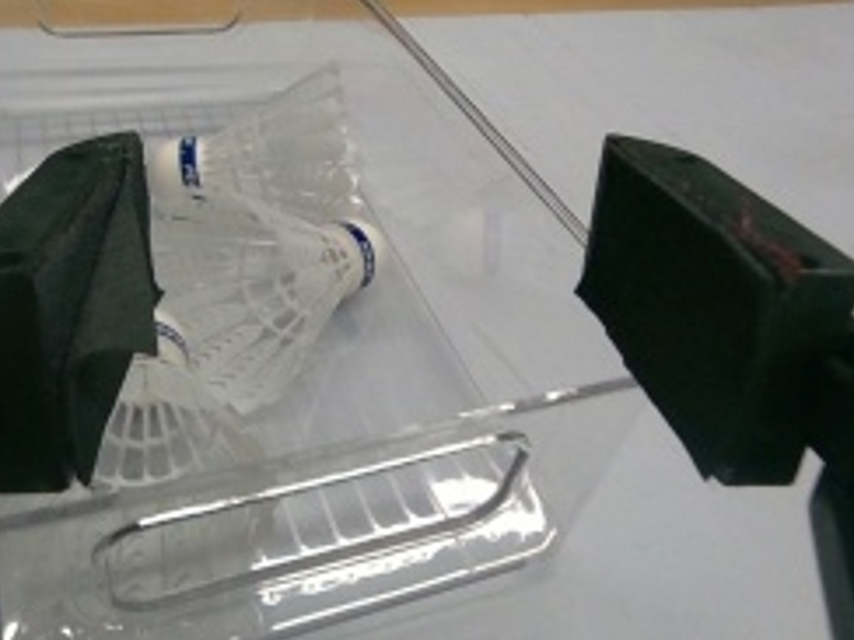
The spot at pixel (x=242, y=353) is 20 millimeters above the table.
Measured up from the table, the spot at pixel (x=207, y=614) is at 24 millimeters.
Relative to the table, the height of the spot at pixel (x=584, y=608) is 0 millimeters.
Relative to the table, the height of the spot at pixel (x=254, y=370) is 16 millimeters.
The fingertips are 126 millimeters off the table.
